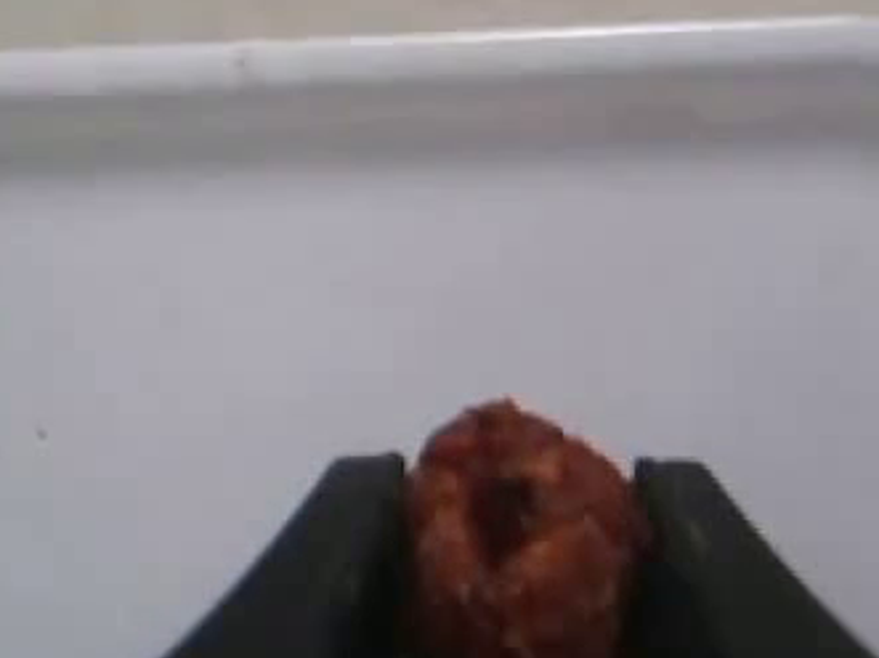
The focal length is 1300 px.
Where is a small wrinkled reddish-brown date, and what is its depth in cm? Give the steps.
Position in the image: (529, 531)
Opposite edges: (410, 604), (625, 604)
Apparent size = 625 - 410 = 215 px
Physical size ≈ 1.7 cm
Depth = focal length * physical size / apparent size = 1300 * 1.7 / 215 = 10.3 cm
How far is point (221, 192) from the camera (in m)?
0.200
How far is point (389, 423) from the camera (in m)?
0.204
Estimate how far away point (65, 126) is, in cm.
19.8
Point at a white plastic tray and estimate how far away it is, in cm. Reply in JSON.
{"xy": [33, 325], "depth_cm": 20.6}
